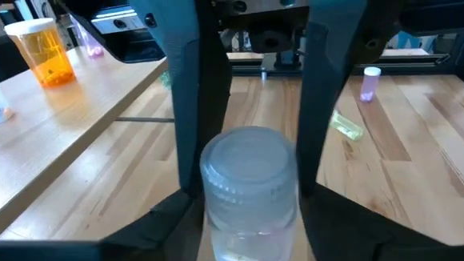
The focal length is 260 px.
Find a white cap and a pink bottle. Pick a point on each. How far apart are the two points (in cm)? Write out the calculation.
White cap: pixel (30, 26), depth ≈ 26.7 cm
Pink bottle: pixel (371, 71), depth ≈ 47.0 cm
Difference in the image plane ≈ 46.4 cm
Depth difference = 47.0 − 26.7 = 20.3 cm
Straight-line distance = √(difference in the image plane² + depth difference²) = √(46.4² + 20.3²) = 50.6 cm
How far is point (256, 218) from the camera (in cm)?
9.2
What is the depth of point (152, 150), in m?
0.435
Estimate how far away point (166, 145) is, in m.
0.442
